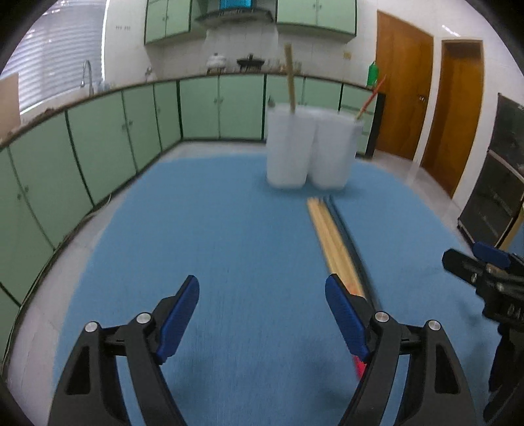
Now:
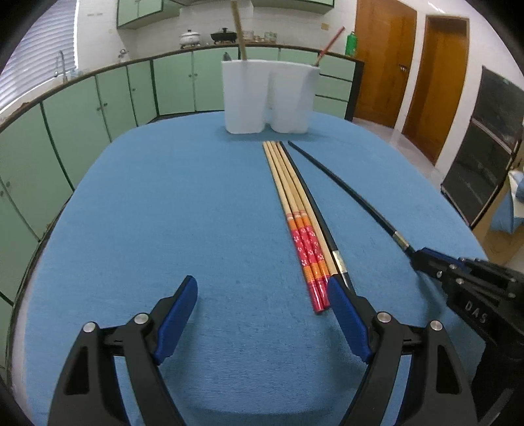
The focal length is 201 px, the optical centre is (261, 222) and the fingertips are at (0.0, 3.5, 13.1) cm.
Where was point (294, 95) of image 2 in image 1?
[338, 151]
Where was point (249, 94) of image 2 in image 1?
[295, 147]
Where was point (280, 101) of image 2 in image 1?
[324, 155]
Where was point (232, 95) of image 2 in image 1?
[277, 147]
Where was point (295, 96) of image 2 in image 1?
[339, 152]
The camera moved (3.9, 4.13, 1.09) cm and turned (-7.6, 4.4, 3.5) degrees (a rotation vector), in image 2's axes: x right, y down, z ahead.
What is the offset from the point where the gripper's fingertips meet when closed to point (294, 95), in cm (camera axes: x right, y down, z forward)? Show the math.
Match in image 1: (338, 151)
Lens distortion: too large to triangulate
Depth by eye ≈ 26.1 cm
Right of the camera ≈ 5.1 cm
Down from the camera ≈ -19.5 cm
From the fingertips = (right, down, depth) - fingertips = (5.1, -19.5, 26.1) - (0.0, 3.5, 13.1) = (5.1, -23.0, 13.0) cm
Would the fingertips close on that exact spot? no
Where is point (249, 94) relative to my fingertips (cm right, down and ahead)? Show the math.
Match in image 1: (295, 147)
Lens distortion: too large to triangulate
Depth by eye ≈ 25.2 cm
Right of the camera ≈ -1.8 cm
Down from the camera ≈ -18.9 cm
From the fingertips = (right, down, depth) - fingertips = (-1.8, -18.9, 25.2) - (0.0, 3.5, 13.1) = (-1.8, -22.4, 12.1) cm
Would the fingertips close on that exact spot? no
